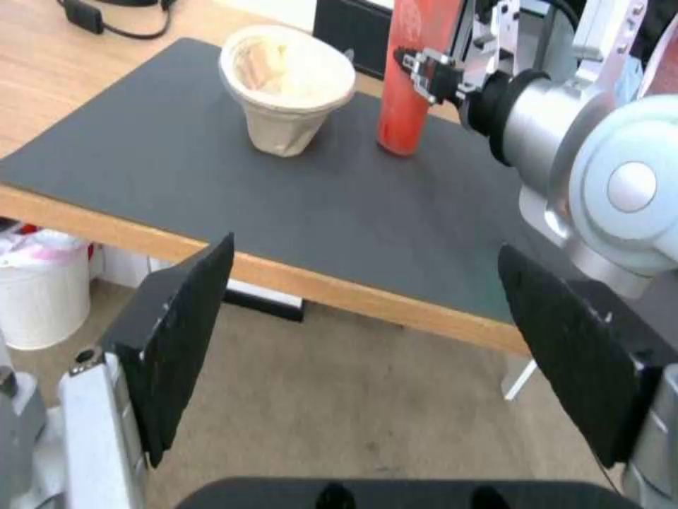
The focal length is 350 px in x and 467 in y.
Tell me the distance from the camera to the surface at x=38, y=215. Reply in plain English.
About 28.4 centimetres from the camera.
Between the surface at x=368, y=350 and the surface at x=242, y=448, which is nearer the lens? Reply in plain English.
The surface at x=242, y=448, by the look of it.
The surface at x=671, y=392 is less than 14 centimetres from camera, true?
Yes.
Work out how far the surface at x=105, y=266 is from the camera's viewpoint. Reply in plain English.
116.1 centimetres or so.
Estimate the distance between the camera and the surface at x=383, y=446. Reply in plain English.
That's 107.3 centimetres.
